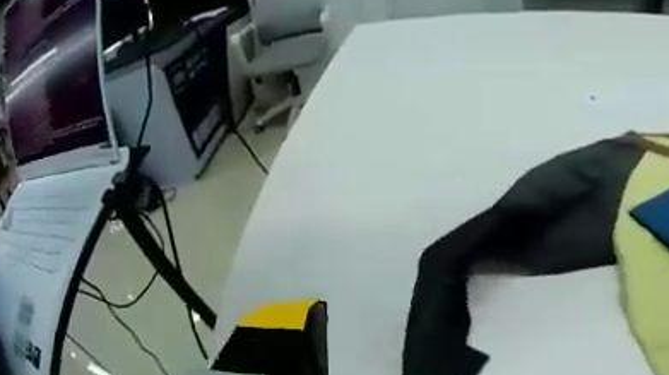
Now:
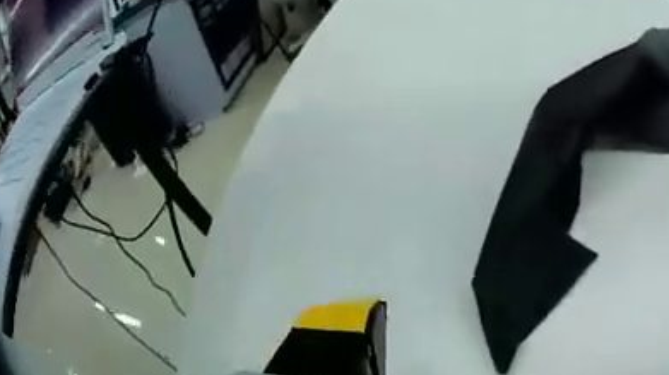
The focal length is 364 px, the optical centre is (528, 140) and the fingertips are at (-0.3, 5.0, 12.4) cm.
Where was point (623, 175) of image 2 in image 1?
[509, 295]
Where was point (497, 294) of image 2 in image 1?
out of view
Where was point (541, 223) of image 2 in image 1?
[444, 336]
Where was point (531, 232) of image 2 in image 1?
[436, 341]
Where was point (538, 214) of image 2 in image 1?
[441, 329]
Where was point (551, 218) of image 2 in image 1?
[452, 332]
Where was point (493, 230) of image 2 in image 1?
[409, 337]
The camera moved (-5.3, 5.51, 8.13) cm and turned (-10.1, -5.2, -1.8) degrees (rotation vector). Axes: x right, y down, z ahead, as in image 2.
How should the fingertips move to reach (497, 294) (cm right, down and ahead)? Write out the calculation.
Same point in image 1: out of view, so can't triangulate
Depth ~ 16.6 cm
Right of the camera ~ -1.5 cm
Down from the camera ~ 7.5 cm
From the fingertips = (right, down, depth) - fingertips = (-1.5, 7.5, 16.6) - (-0.3, 5.0, 12.4) = (-1.2, 2.5, 4.2) cm
Between the fingers? no
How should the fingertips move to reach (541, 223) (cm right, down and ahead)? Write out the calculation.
Same point in image 1: (444, 336)
Lens distortion: too large to triangulate
Depth ~ 19.0 cm
Right of the camera = (x - centre x) * depth / focal length = (541 - 528) * 19.0 / 364 = 0.7 cm
Down from the camera = (y - centre y) * depth / focal length = (223 - 140) * 19.0 / 364 = 4.3 cm
From the fingertips = (right, down, depth) - fingertips = (0.7, 4.3, 19.0) - (-0.3, 5.0, 12.4) = (1.0, -0.7, 6.6) cm
Between the fingers? no
